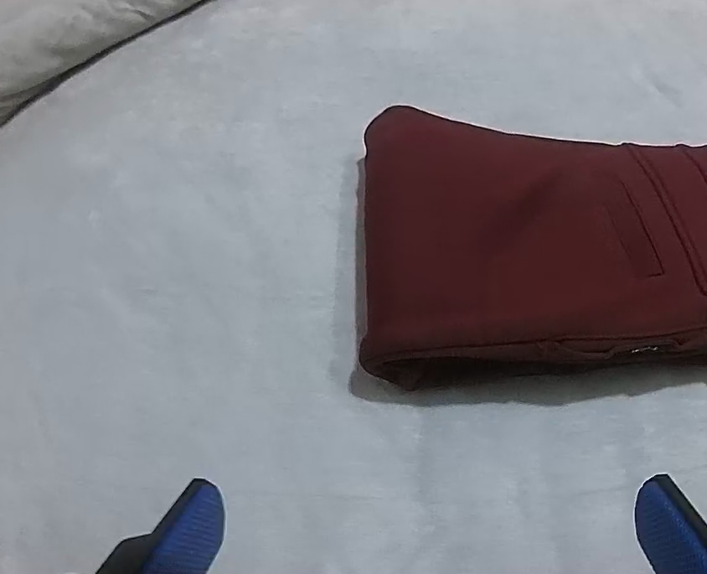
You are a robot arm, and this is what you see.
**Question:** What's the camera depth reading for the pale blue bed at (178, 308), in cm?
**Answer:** 35.2

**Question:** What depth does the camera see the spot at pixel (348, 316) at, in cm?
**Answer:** 33.8

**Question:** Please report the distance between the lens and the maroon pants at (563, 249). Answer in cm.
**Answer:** 29.4

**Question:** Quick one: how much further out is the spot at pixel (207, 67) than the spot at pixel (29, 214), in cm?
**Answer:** 11.9

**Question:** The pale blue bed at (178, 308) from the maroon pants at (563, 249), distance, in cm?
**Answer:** 26.3

